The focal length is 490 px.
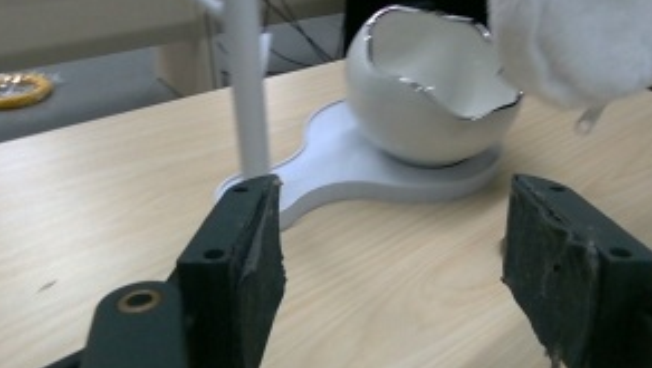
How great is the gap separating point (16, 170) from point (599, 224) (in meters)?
0.423

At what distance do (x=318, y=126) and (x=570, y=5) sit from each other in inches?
10.57

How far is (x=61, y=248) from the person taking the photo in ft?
1.031

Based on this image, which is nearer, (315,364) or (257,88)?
(315,364)

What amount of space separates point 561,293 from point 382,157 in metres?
0.306

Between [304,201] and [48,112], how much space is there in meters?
1.950

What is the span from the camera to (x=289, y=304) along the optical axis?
275 millimetres

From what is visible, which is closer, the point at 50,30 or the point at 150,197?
the point at 150,197

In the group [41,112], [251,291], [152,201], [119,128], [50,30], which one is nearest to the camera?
[251,291]

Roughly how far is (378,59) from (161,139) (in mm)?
208

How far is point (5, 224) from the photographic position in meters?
0.334

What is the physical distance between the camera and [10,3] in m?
1.366

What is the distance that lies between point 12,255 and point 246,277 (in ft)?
0.970

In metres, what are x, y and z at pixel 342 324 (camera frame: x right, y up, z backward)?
(0.009, -0.076, -0.263)

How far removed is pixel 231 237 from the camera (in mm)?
78

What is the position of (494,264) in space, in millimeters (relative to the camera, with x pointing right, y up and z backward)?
(107, -51, -303)

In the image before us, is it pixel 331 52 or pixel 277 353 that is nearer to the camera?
pixel 277 353

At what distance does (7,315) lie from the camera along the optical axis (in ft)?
0.881

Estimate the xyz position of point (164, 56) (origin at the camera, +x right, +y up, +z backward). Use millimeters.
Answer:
(-678, 536, -2072)

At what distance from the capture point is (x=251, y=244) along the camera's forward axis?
8.2cm

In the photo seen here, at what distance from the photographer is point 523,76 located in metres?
0.185

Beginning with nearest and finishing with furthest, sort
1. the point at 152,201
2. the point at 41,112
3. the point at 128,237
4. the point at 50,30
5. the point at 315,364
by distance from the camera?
the point at 315,364
the point at 128,237
the point at 152,201
the point at 50,30
the point at 41,112

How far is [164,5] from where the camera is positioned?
1.603 m
